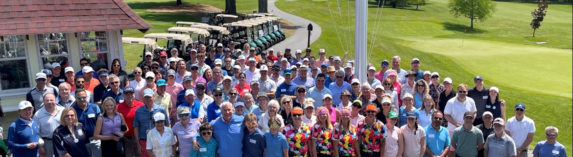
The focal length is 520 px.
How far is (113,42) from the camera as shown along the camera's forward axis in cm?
1170

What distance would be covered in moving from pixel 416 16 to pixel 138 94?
51.9 meters

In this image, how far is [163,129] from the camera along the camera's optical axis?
25.1 ft

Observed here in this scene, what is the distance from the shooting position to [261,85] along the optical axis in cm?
992

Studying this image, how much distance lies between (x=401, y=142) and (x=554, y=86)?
720 inches

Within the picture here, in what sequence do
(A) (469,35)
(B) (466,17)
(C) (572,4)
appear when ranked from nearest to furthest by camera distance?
(C) (572,4)
(A) (469,35)
(B) (466,17)

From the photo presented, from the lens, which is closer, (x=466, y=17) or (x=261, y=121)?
(x=261, y=121)

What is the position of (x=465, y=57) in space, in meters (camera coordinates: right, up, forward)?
(10.81, 1.29, 31.12)

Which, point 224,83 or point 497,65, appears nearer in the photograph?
point 224,83

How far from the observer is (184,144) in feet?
25.3

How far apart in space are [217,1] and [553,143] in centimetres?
5456

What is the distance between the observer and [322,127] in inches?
292

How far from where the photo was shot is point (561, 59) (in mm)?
27219

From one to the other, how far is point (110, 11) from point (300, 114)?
630 centimetres

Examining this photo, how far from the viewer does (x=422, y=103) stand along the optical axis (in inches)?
360

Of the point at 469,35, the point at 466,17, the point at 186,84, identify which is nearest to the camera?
the point at 186,84

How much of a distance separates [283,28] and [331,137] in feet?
97.9

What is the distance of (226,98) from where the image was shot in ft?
29.3

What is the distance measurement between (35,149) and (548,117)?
1536 cm

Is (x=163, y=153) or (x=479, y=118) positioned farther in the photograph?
(x=479, y=118)

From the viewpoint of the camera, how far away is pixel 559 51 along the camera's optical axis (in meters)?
30.3

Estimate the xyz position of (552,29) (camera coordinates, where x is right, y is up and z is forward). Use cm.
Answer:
(2452, 450, 4756)

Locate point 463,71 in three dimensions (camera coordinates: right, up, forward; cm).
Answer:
(922, 34, 2684)
